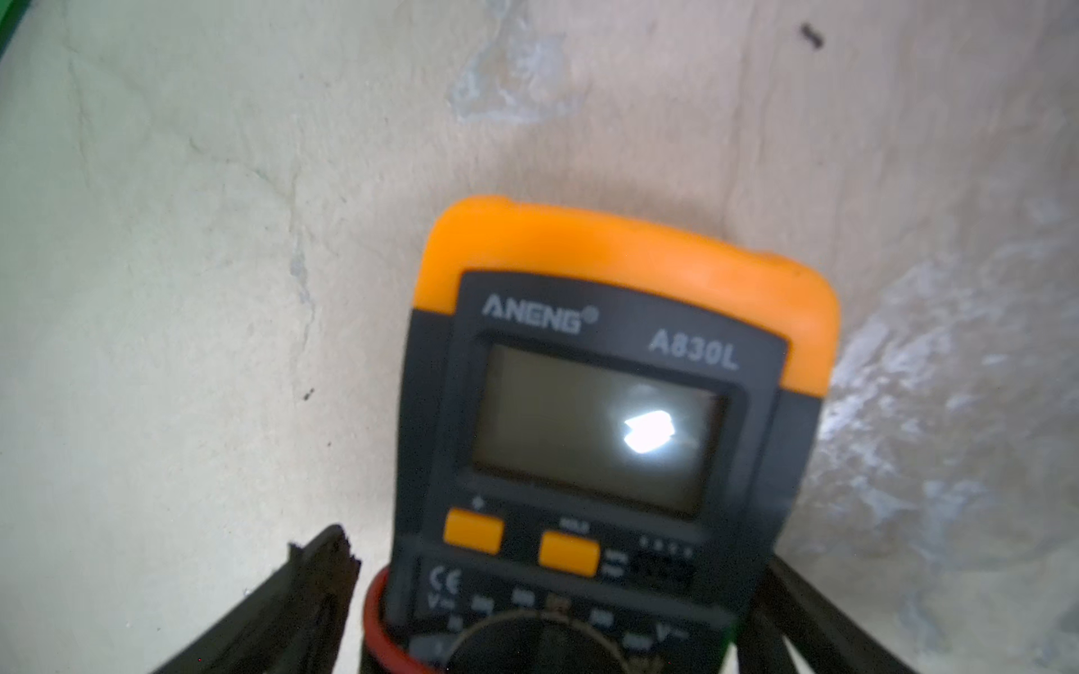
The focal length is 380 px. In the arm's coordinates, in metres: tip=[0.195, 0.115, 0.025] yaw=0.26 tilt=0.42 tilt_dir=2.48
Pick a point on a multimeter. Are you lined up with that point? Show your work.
Multimeter: pixel (627, 565)
Going straight down, the gripper lands at: (534, 550)
Offset right in the image ≈ 0.023 m
Offset up in the image ≈ 0.016 m, ignoring height (the point only appears below the landing spot because of the viewpoint)
Image right, in the arm's axes = (cos(yaw), sin(yaw)) = (cos(0.26), sin(0.26)) = (0.966, 0.257)
Image up, in the arm's axes = (-sin(yaw), cos(yaw)) = (-0.257, 0.966)
Move = offset right · image right + offset up · image up = 0.023 · (0.966, 0.257) + 0.016 · (-0.257, 0.966) = (0.018, 0.021) m
New position = tip + move = (0.195, 0.115) + (0.018, 0.021) = (0.213, 0.136) m
Length of the move = √(0.018² + 0.021²) = 0.028 m
Lined up (within 0.02 m)? 0.028 ≥ 0.02, so no
